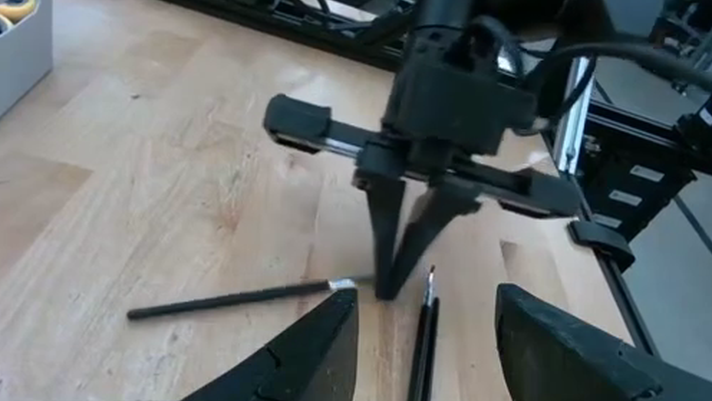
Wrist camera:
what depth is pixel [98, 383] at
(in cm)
19.9 centimeters
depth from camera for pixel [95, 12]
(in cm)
44.5 centimeters
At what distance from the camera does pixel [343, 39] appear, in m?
0.516 meters
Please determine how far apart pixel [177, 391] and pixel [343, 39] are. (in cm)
41.0 centimeters
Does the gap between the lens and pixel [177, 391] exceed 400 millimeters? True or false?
false
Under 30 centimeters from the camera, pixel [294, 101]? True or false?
true
